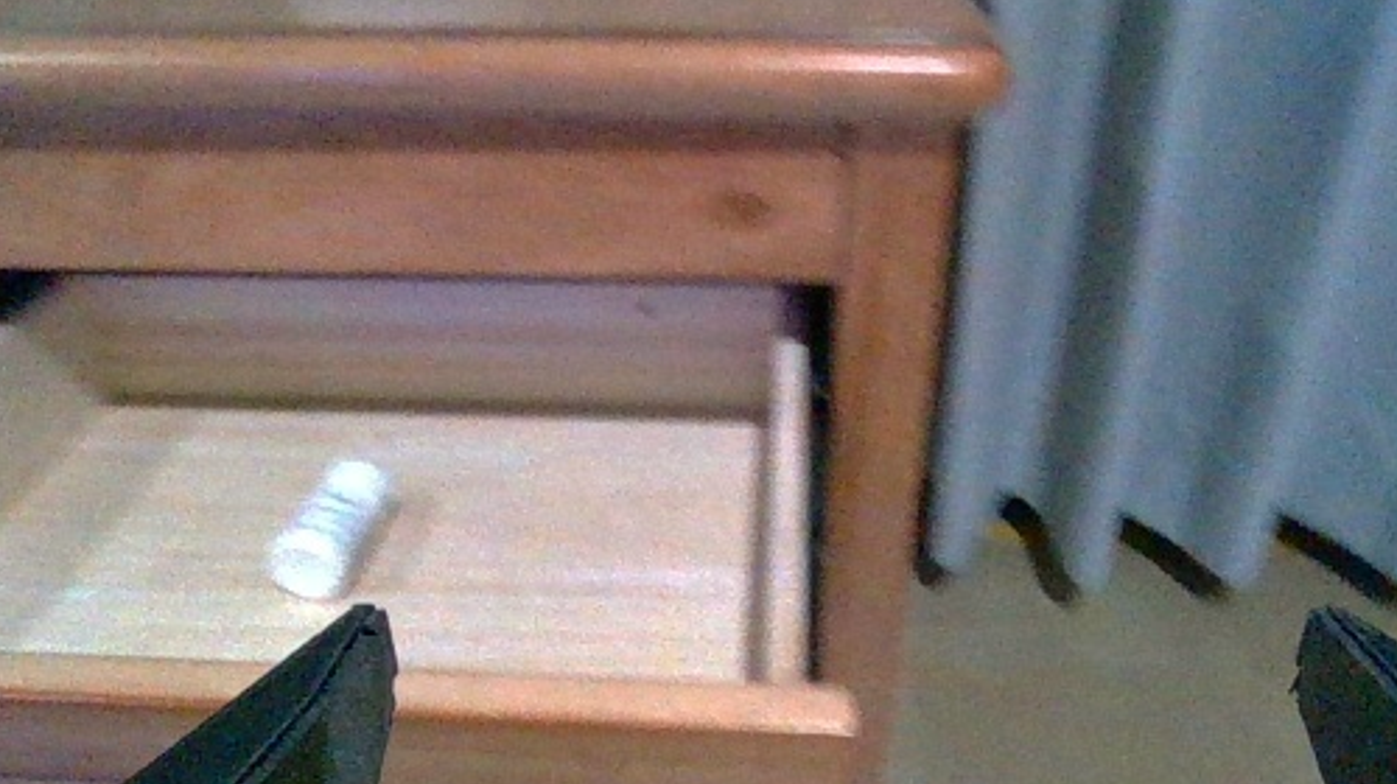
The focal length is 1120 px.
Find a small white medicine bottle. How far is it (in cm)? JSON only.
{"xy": [331, 527], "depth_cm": 44.5}
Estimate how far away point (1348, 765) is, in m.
0.093
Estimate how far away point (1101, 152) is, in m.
0.754
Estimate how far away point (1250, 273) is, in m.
0.778
